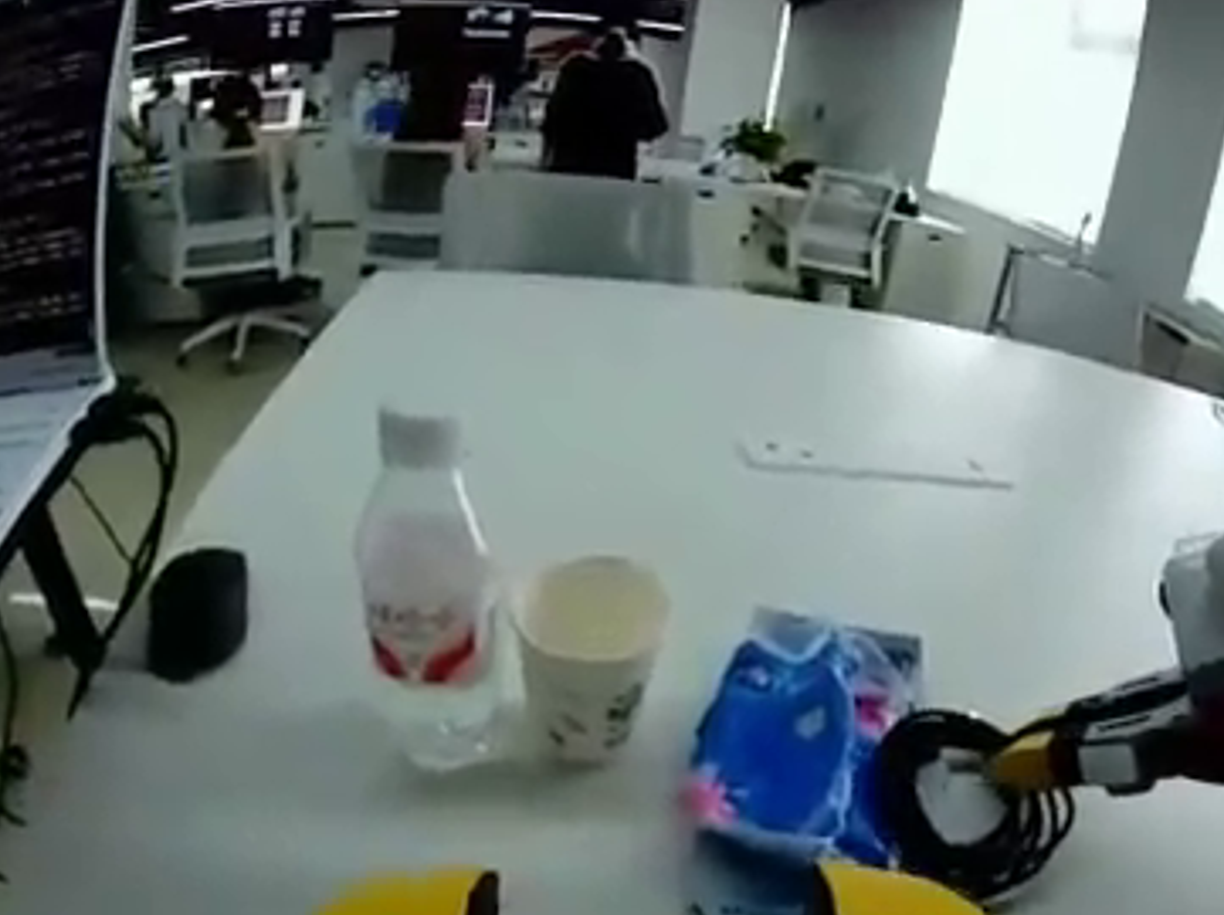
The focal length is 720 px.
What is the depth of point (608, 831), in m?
0.30
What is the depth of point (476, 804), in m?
0.30
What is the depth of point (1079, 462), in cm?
75.9
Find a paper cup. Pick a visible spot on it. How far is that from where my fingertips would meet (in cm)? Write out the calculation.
Where the fingertips would meet: at (637, 835), depth ≈ 12.4 cm
Paper cup: at (588, 618), depth ≈ 31.7 cm
Forward = object depth - fingertip depth = 31.7 - 12.4 = 19.3 cm
Right of the fingertips ≈ -2.6 cm
Down from the fingertips ≈ -2.4 cm
Total distance = √(forward² + right² + down²) = √(19.3² + (-2.6)² + (-2.4)²) = 19.6 cm
